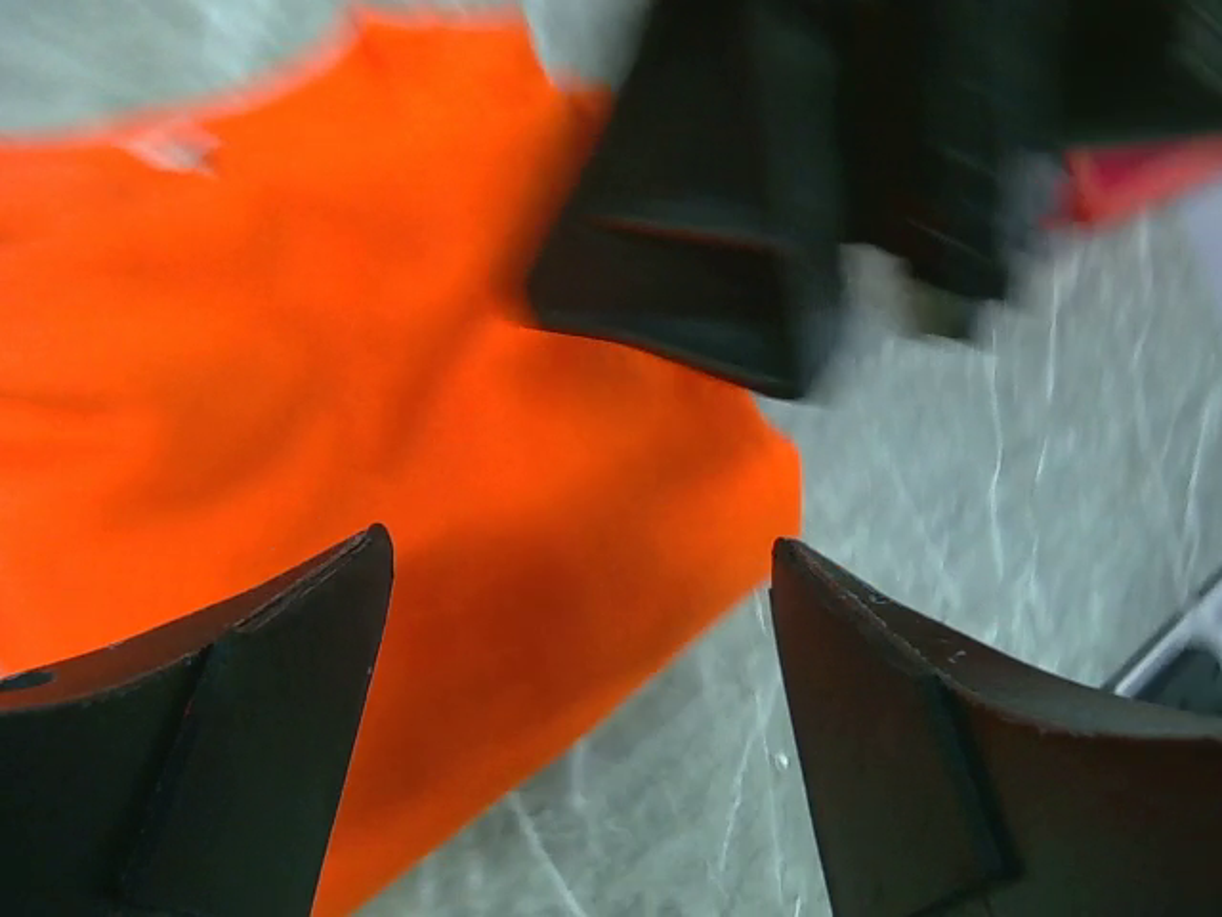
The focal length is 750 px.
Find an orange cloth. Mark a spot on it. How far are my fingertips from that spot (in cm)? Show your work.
Where the fingertips would meet: at (578, 552), depth ≈ 14.9 cm
Orange cloth: at (270, 352), depth ≈ 19.9 cm
Ahead = object depth − fingertip depth = 19.9 − 14.9 = 5.0 cm
Right of the fingertips ≈ -8.5 cm
Down from the fingertips ≈ -4.7 cm
Distance = √(ahead² + right² + down²) = √(5.0² + (-8.5)² + (-4.7)²) = 10.9 cm
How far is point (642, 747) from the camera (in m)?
0.256
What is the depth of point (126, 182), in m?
0.192
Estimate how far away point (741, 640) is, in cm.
27.9
